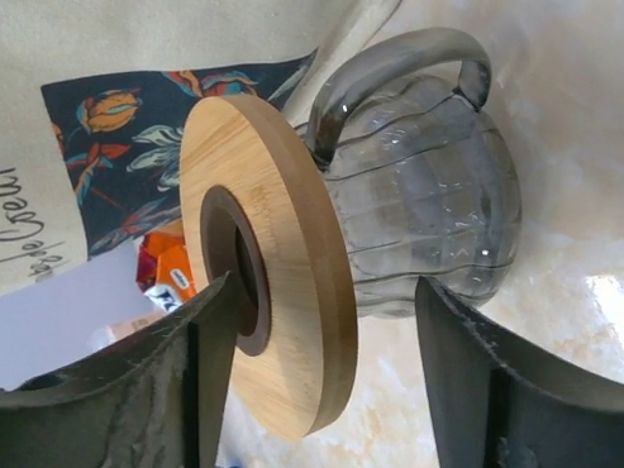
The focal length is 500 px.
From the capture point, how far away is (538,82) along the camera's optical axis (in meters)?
0.174

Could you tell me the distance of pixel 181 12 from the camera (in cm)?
20.0

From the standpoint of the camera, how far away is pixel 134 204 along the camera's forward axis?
0.293m

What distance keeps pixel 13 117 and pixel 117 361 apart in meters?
0.165

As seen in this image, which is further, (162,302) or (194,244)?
(162,302)

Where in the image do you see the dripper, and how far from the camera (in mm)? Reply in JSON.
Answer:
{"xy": [330, 278], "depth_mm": 125}

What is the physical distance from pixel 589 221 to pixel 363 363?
0.636 ft

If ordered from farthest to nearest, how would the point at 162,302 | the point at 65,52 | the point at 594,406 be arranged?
the point at 162,302 → the point at 65,52 → the point at 594,406

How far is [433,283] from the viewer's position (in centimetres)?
13.4

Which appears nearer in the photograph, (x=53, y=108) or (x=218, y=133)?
(x=218, y=133)

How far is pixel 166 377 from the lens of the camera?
86 millimetres

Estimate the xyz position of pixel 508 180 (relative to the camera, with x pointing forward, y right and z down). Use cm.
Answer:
(17.7, 7.2, -2.0)

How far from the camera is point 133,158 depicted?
0.873 ft

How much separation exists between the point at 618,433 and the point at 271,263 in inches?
4.23

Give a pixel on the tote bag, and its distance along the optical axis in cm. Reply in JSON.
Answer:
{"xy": [87, 76], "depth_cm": 21.2}

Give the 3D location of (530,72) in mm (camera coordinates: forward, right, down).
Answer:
(176, 80, -59)

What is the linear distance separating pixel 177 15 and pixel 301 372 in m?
0.150

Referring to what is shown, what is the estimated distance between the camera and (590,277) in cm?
17.4

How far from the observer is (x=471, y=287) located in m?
0.188
